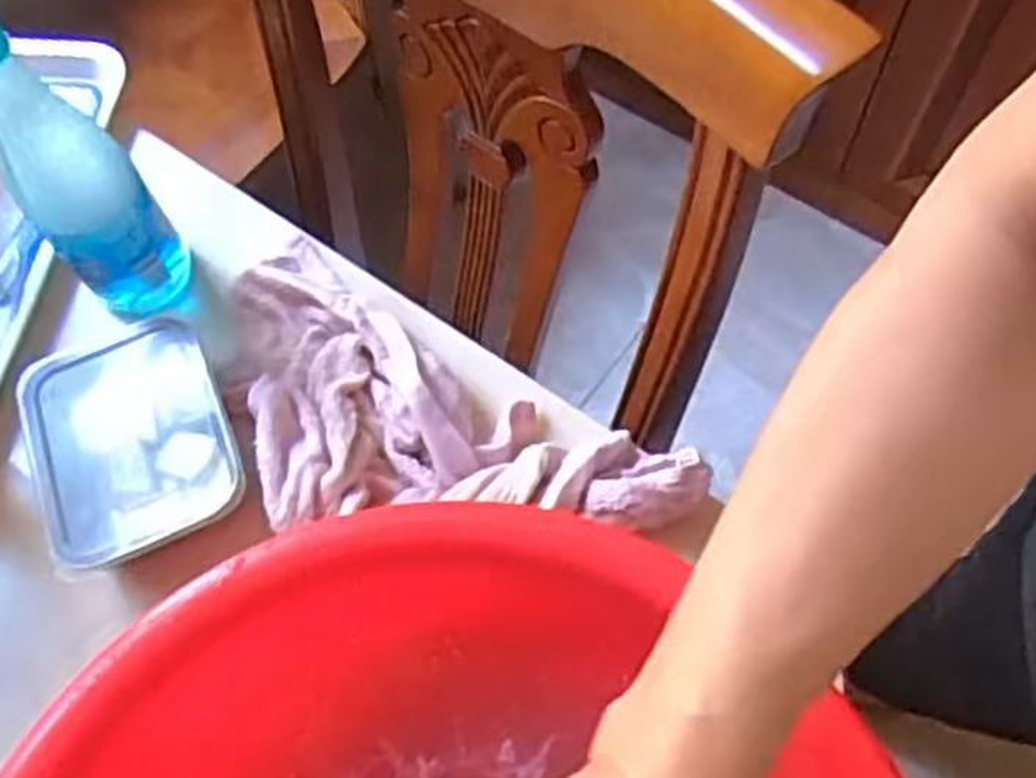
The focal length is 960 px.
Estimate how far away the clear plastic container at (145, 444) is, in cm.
56.1
